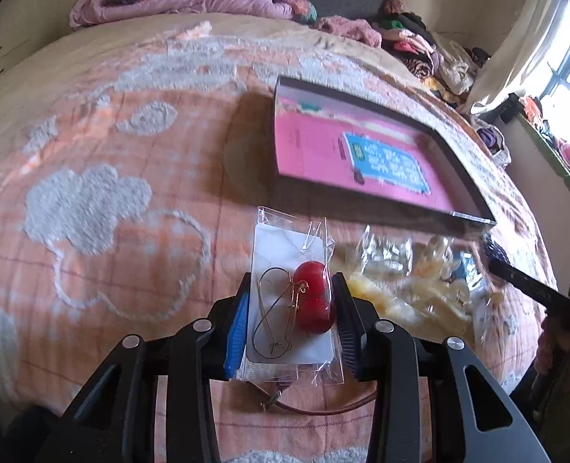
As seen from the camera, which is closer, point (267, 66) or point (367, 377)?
point (367, 377)

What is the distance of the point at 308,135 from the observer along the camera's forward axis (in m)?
0.276

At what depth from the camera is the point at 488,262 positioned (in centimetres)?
23.1

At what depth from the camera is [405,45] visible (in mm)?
1100

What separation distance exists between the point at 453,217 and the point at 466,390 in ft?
0.733

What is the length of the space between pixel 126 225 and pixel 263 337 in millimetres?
136

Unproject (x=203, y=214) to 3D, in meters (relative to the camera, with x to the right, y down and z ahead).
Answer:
(-0.063, -0.013, 0.180)

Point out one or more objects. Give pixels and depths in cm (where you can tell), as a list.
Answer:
- brown cord (316, 413)
- shallow dark-rimmed tray (436, 175): 32.0 cm
- clear packet (292, 306)

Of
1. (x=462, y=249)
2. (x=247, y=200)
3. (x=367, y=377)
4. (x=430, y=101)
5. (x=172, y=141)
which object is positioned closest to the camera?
(x=367, y=377)

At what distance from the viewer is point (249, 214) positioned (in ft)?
0.628

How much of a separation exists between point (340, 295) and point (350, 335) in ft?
0.072

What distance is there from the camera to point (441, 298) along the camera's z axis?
0.168 m

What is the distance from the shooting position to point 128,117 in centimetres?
22.8

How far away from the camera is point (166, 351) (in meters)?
0.067

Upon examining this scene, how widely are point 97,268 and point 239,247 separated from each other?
0.364 feet

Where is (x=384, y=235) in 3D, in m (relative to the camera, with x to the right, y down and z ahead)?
(0.095, 0.004, 0.219)

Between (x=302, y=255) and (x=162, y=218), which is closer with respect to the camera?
(x=302, y=255)

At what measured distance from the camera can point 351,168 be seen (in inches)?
10.20
